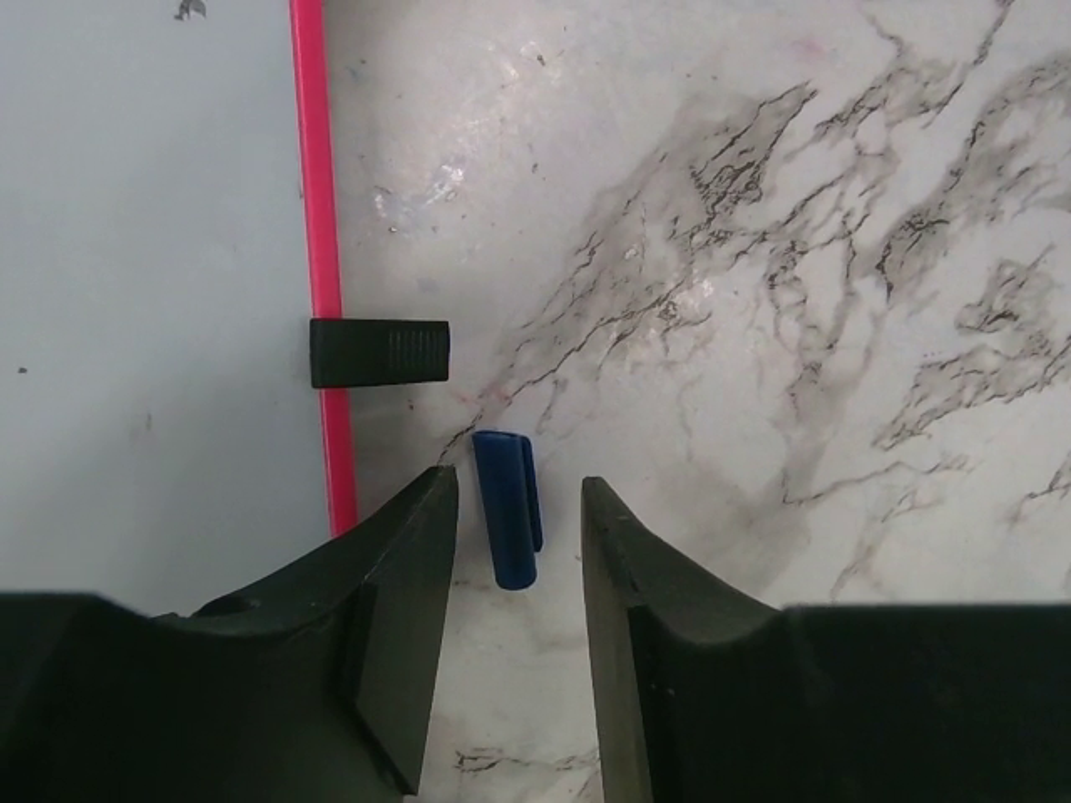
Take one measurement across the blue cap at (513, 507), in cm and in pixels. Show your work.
Real size: about 1.4 cm
Opposite edges: (484, 512), (537, 504)
Apparent size = sqrt((537 - 484)^2 + (512 - 504)^2) = 54 px
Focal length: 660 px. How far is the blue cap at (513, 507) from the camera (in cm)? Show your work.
Distance from the camera = focal length * real size / apparent size = 660 * 1.4 / 54 = 17.1 cm
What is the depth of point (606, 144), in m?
0.159
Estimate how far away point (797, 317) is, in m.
0.178
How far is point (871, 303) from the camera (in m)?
0.181
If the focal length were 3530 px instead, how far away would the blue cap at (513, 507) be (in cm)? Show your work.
Distance from the camera = focal length * real size / apparent size = 3530 * 1.4 / 54 = 91.5 cm
